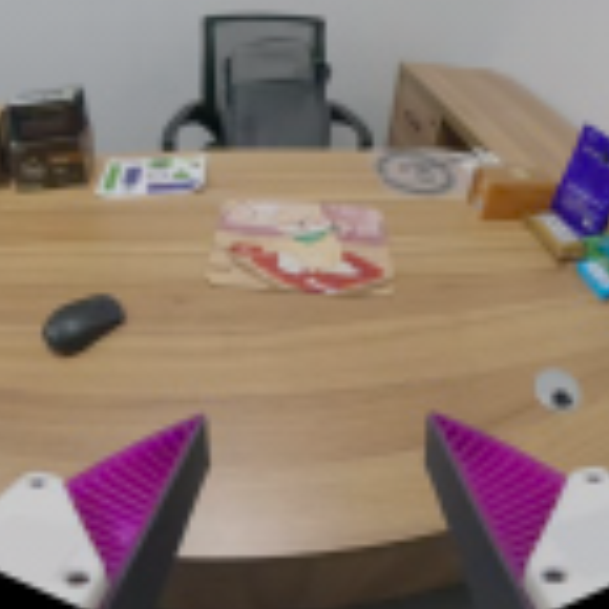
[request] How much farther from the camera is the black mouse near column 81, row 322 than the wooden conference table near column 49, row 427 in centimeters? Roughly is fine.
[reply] 7
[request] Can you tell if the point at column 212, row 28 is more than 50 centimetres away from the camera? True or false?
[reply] true
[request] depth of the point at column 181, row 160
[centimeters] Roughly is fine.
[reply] 82
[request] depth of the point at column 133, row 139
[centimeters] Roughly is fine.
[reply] 187
